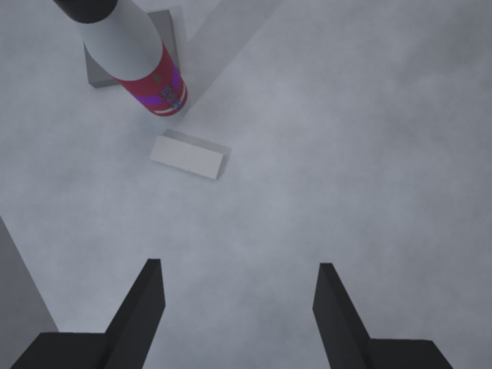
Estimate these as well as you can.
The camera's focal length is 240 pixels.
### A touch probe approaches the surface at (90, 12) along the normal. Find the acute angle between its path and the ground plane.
Approximately 0°.

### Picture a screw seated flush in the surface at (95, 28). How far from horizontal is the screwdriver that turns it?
Approximately 18°.

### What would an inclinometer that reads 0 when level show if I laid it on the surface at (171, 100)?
Approximately 90°.

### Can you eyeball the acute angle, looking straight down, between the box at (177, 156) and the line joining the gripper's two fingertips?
Approximately 16°.

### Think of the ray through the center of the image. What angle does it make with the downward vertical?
Approximately 4°.

